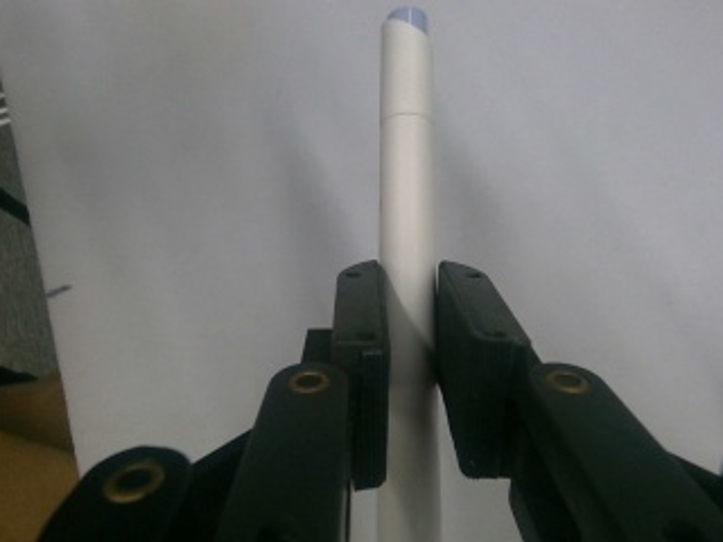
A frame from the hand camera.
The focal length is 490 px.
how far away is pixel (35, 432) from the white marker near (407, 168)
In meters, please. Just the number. 0.234
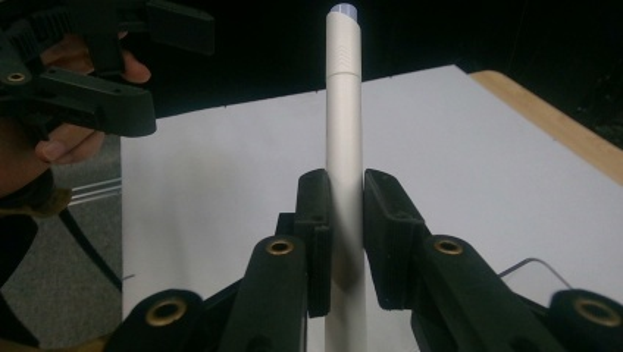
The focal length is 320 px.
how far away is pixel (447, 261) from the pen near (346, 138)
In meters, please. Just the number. 0.043
